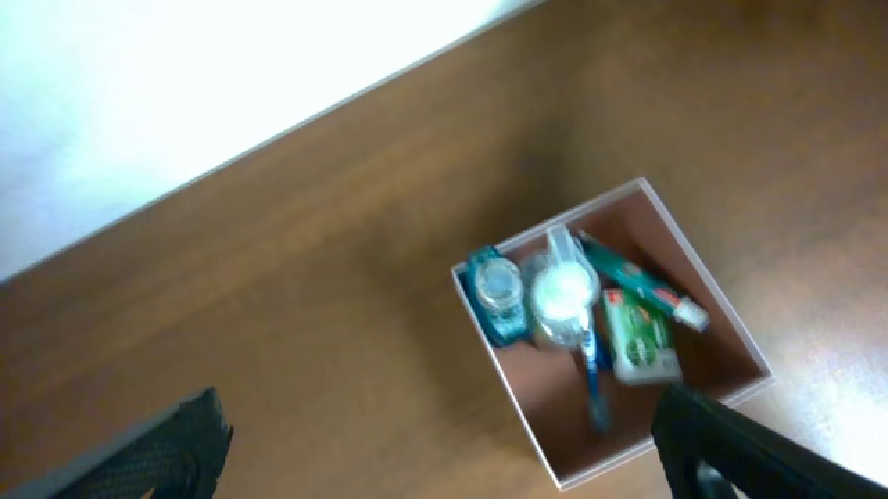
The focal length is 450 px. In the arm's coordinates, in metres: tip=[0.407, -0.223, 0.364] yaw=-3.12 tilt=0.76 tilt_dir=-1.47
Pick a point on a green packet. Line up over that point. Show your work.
Green packet: at (645, 358)
Going straight down, the gripper lands at: (471, 394)
Error right in the image ≈ 0.163 m
Error up in the image ≈ 0.033 m
Image right, in the arm's axes = (cos(yaw), sin(yaw)) = (cos(-3.12), sin(-3.12)) = (-1.000, -0.022)
Image up, in the arm's axes = (-sin(yaw), cos(yaw)) = (0.022, -1.000)
Move = error right × image right + error up × image up = 0.163 × (-1.000, -0.022) + 0.033 × (0.022, -1.000) = (-0.162, -0.037) m
Goal = tip + move = (0.407, -0.223) + (-0.162, -0.037) = (0.245, -0.260) m
Distance to move = √((-0.162)² + (-0.037)²) = 0.166 m
Lined up before moving (within 0.02 m)? 0.166 ≥ 0.02, so no
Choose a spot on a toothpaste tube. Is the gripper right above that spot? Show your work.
Toothpaste tube: at (605, 261)
Going straight down, the gripper lands at: (471, 394)
Error right in the image ≈ 0.134 m
Error up in the image ≈ 0.126 m
Image right, in the arm's axes = (cos(yaw), sin(yaw)) = (cos(-3.12), sin(-3.12)) = (-1.000, -0.022)
Image up, in the arm's axes = (-sin(yaw), cos(yaw)) = (0.022, -1.000)
Move = error right × image right + error up × image up = 0.134 × (-1.000, -0.022) + 0.126 × (0.022, -1.000) = (-0.131, -0.129) m
Goal = tip + move = (0.407, -0.223) + (-0.131, -0.129) = (0.276, -0.352) m
Distance to move = √((-0.131)² + (-0.129)²) = 0.184 m
Lined up (within 0.02 m)? 0.184 ≥ 0.02, so no
